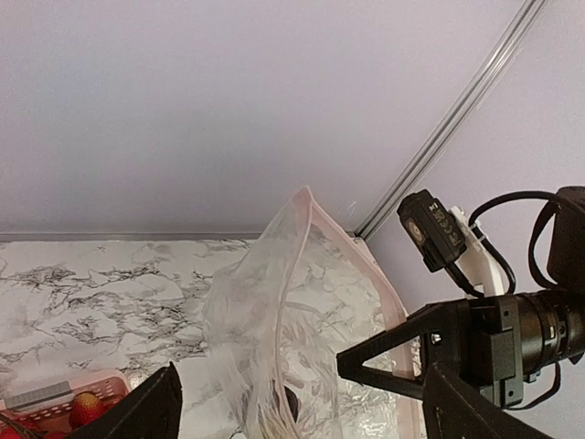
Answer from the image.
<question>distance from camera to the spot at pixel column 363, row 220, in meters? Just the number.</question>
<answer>0.815</answer>
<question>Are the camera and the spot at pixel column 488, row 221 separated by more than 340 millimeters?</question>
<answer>yes</answer>
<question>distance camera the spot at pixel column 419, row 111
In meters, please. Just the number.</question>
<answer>0.582</answer>
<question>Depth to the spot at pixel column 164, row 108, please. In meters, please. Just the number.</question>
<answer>0.377</answer>
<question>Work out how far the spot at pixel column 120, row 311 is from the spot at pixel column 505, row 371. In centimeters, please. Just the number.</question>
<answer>46.1</answer>
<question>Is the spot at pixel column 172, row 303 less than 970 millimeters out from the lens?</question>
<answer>yes</answer>
